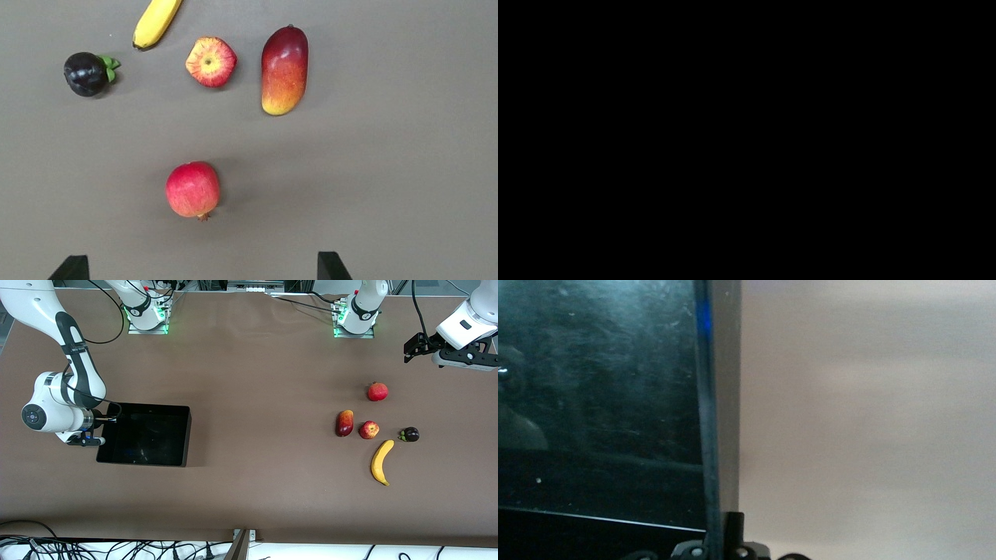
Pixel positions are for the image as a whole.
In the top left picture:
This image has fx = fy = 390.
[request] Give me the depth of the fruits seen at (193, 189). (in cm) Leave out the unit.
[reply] 53.2
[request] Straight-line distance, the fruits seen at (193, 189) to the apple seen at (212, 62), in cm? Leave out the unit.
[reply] 17.6
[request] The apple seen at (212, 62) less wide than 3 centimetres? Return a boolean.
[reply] False
